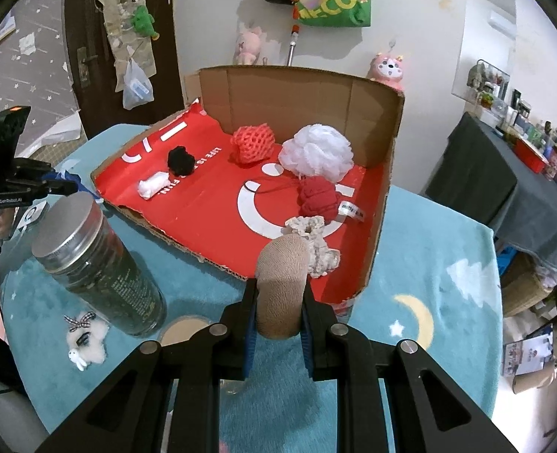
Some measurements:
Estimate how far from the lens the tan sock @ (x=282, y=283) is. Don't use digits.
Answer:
ten centimetres
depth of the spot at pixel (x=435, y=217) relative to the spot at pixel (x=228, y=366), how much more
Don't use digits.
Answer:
twenty-one centimetres
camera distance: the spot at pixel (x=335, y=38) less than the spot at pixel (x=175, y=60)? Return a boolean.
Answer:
true
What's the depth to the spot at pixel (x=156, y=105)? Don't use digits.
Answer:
one hundred twenty-nine centimetres
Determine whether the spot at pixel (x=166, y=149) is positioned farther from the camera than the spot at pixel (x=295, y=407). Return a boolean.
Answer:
true
